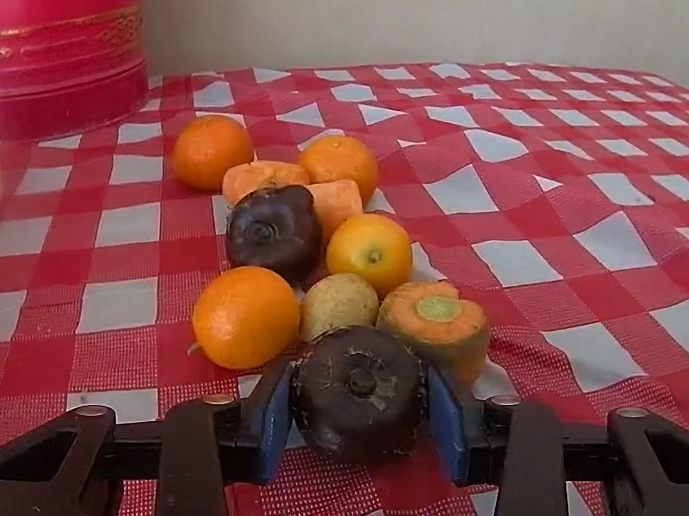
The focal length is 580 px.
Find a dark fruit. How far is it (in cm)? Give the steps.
Location: (359, 387)
Edges: (358, 326), (358, 462)
Apparent size = 462 − 326 = 136 px
Real size ≈ 3.2 cm
Distance = focal length × real size / apparent size = 580 × 3.2 / 136 = 13.6 cm
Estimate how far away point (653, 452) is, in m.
0.08
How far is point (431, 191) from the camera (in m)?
0.30
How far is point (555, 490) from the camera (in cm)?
7.2
